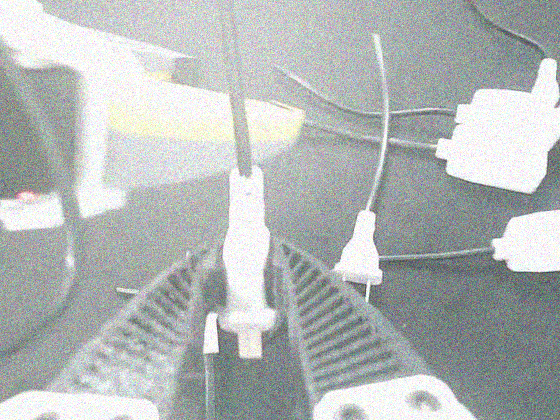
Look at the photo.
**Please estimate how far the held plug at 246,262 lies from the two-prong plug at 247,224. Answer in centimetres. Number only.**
1.0

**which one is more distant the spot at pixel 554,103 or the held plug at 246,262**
spot at pixel 554,103

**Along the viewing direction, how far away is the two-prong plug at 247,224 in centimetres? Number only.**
12.3

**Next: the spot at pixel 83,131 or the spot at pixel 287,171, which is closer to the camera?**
spot at pixel 83,131

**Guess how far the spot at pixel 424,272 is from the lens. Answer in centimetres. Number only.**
24.1

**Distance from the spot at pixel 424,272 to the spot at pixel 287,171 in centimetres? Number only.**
9.8

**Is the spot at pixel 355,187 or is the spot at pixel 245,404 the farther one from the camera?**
spot at pixel 355,187

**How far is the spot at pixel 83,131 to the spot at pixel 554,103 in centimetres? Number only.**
24.1

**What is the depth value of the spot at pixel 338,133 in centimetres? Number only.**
28.9

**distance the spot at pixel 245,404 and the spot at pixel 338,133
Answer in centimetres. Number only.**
16.4

